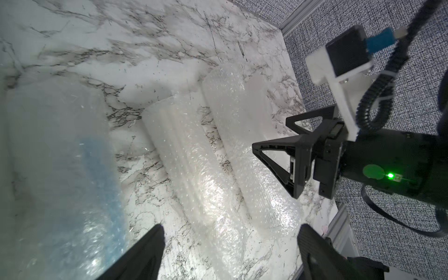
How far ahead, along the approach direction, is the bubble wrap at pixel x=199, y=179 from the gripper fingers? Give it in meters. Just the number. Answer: 0.101
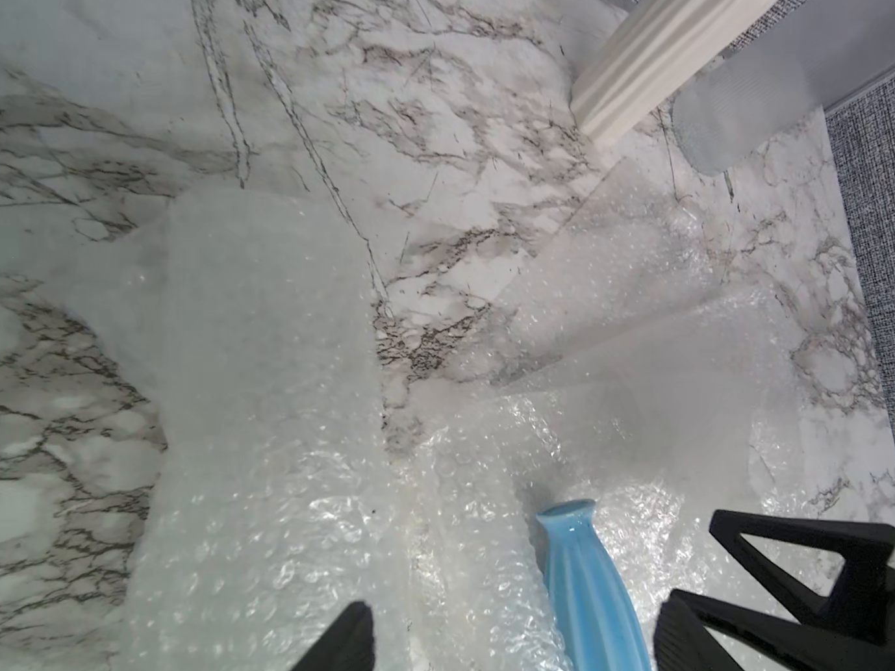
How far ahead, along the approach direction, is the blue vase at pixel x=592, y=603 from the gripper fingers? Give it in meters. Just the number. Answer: 0.095
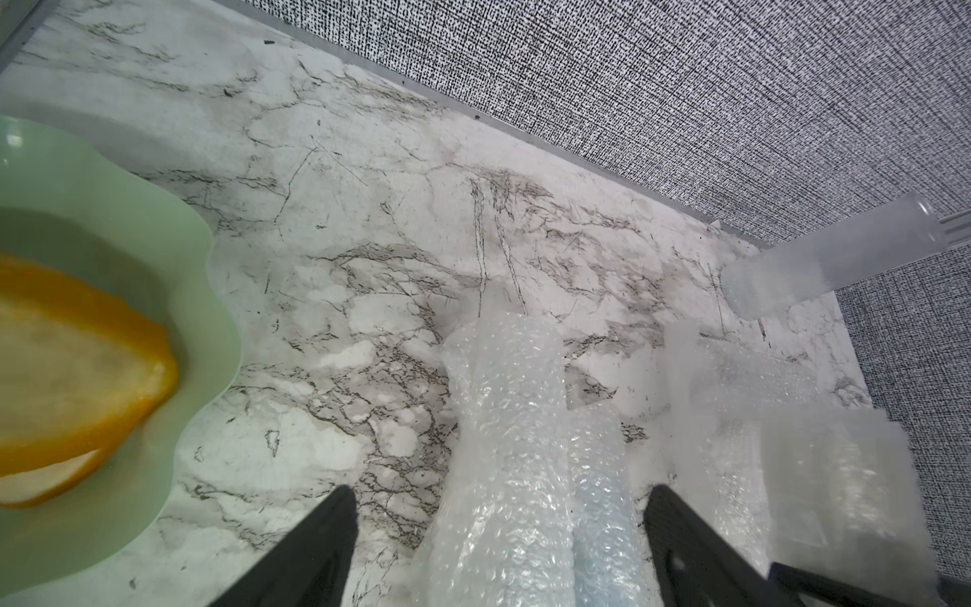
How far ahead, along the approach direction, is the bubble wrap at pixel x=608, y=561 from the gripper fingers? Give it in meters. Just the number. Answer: 0.075
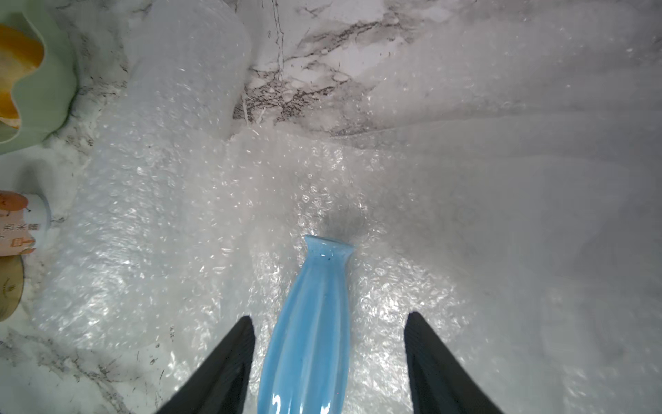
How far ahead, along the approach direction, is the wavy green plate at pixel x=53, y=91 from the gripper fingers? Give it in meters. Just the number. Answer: 0.223
